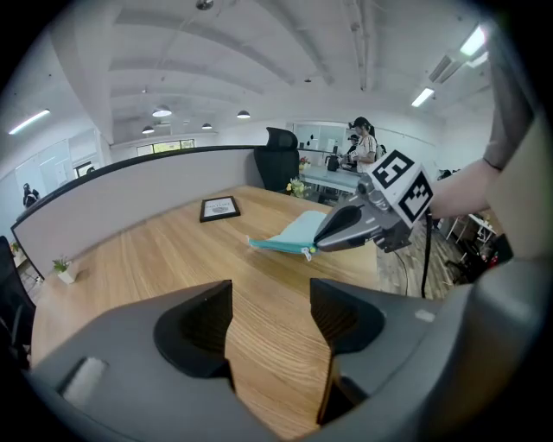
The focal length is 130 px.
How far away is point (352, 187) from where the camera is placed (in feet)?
3.553

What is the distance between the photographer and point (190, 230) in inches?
15.59

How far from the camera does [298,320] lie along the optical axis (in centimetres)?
18.7

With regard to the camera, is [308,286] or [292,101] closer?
[308,286]

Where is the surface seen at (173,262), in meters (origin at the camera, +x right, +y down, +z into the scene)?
(-0.255, 0.113, 0.275)

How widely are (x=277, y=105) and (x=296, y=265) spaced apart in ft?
21.226

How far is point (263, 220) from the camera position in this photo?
0.471m

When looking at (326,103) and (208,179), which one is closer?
(208,179)

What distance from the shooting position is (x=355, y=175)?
158.2 centimetres

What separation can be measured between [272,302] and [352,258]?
241 millimetres

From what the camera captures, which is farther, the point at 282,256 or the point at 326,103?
the point at 326,103

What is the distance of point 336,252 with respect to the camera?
0.333m

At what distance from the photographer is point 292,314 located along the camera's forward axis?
0.644 ft

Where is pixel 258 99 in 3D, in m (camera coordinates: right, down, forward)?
(-0.650, -5.365, 4.622)

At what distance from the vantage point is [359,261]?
0.302m

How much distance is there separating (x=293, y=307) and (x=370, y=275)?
0.207m

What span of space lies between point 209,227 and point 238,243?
0.469ft
